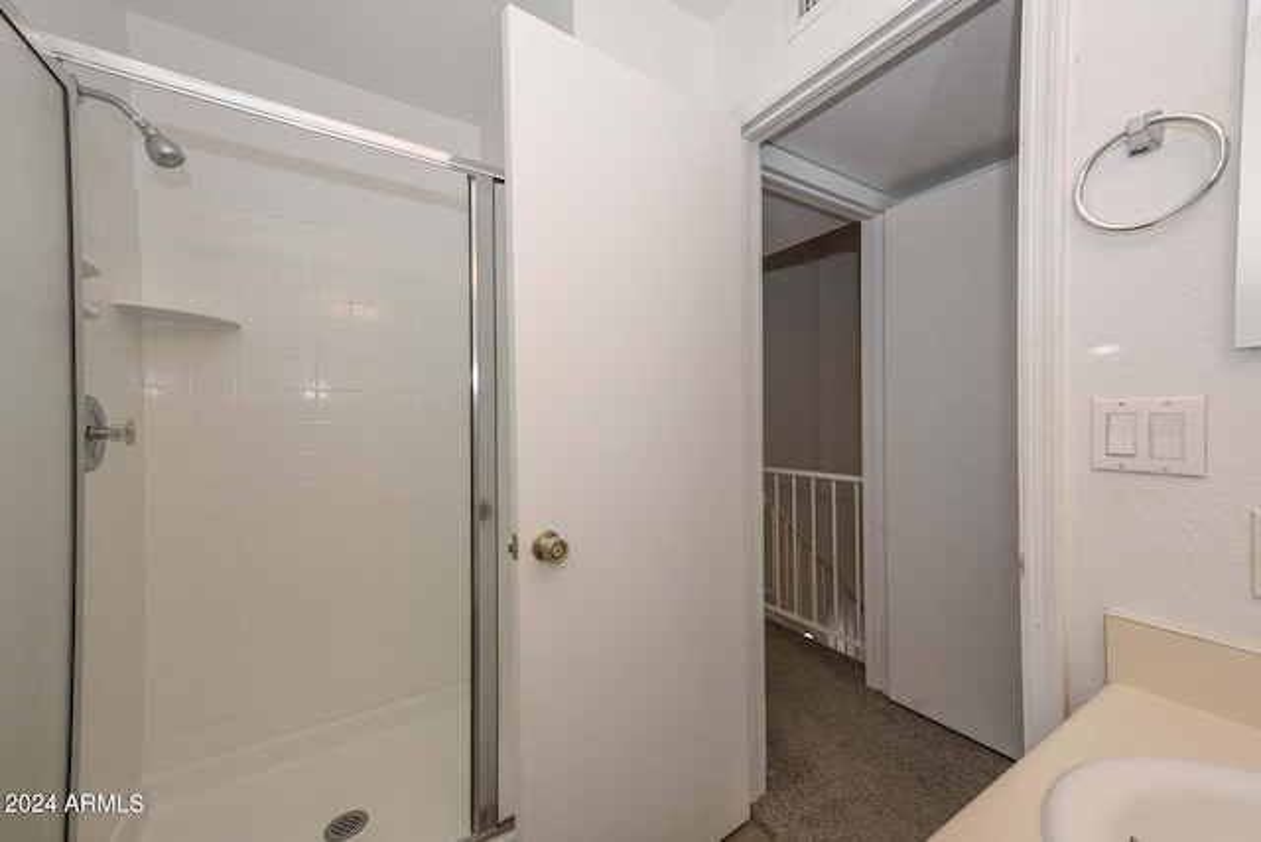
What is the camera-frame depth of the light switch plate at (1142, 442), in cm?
67.7
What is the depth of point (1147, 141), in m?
0.67
